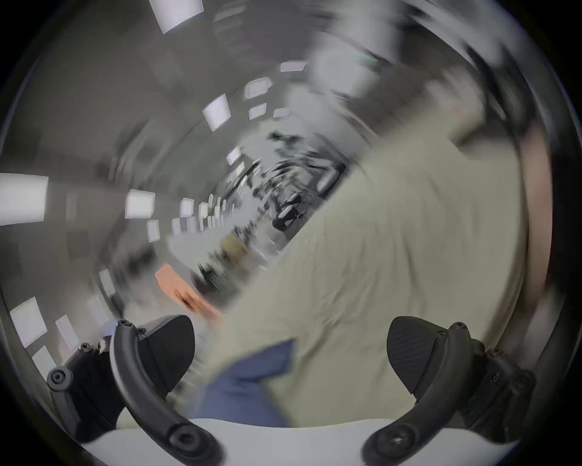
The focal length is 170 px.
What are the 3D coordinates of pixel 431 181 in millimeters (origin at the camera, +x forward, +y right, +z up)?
(426, 458, 171)

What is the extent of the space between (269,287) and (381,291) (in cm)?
61.5

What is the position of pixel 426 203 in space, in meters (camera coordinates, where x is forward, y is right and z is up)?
(0.392, 0.391, 0.088)

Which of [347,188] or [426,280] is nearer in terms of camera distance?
[426,280]

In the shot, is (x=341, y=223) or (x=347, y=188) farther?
(x=347, y=188)

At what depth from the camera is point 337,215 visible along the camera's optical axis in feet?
2.96

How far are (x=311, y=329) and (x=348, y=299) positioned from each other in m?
0.12

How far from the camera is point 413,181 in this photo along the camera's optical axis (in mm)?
516

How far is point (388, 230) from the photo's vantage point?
1.544 feet

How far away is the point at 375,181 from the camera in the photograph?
80.4 cm

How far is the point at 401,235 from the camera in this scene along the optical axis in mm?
411

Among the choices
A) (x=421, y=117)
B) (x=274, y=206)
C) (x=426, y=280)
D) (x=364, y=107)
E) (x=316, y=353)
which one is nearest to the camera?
(x=426, y=280)

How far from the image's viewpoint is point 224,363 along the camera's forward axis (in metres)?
0.51

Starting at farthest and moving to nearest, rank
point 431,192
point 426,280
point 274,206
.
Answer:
1. point 274,206
2. point 431,192
3. point 426,280

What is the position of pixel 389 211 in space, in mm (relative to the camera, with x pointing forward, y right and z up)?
(535, 340, 78)

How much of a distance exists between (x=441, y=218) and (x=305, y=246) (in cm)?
68.5

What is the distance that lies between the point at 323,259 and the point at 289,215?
11.745 ft

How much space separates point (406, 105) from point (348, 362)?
4.500 ft

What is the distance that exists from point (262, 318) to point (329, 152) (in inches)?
159.97

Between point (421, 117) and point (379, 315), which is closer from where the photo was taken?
point (379, 315)

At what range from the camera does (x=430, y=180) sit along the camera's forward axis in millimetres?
429

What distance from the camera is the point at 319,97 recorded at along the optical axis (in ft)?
7.67

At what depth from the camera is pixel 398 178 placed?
2.044ft
